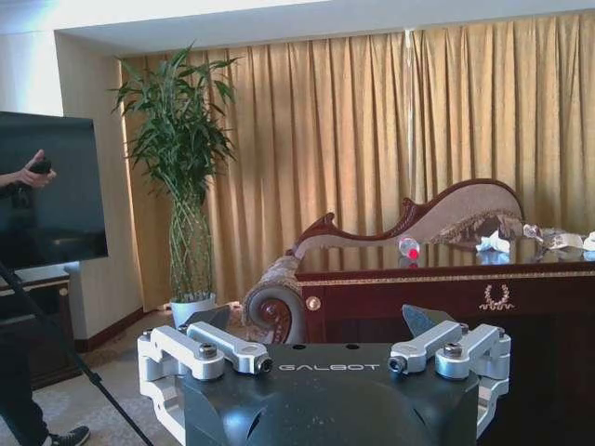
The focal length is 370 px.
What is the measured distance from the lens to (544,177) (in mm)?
3089

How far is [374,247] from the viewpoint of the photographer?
145.2 cm

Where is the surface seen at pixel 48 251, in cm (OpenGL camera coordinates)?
(-157.4, -14.6, -228.1)

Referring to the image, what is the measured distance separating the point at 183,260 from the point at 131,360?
74.6 cm

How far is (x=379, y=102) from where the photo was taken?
3110 mm

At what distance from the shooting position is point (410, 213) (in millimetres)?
2634

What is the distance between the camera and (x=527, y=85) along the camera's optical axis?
3.028 metres

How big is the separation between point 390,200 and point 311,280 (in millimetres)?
2210

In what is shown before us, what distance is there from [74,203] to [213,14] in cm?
155.4

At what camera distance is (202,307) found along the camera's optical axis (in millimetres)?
2465

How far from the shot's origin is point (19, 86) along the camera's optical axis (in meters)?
2.537

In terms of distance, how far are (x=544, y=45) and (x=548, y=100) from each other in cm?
44.6

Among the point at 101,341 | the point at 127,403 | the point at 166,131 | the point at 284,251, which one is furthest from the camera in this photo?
the point at 284,251

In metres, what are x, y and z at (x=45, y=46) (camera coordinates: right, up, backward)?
(-1.747, 1.248, -2.494)

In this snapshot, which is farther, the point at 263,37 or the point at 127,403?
the point at 263,37

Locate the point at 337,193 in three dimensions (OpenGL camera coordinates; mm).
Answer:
(339, 302, -3215)

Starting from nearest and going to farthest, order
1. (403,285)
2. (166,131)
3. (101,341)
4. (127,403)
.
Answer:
(403,285)
(127,403)
(166,131)
(101,341)

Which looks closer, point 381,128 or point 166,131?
point 166,131

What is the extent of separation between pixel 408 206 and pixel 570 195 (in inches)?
62.57

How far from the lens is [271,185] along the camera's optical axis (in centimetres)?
326.4

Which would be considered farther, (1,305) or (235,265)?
(235,265)

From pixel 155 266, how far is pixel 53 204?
122.3 centimetres

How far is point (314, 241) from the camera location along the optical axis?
2599 millimetres
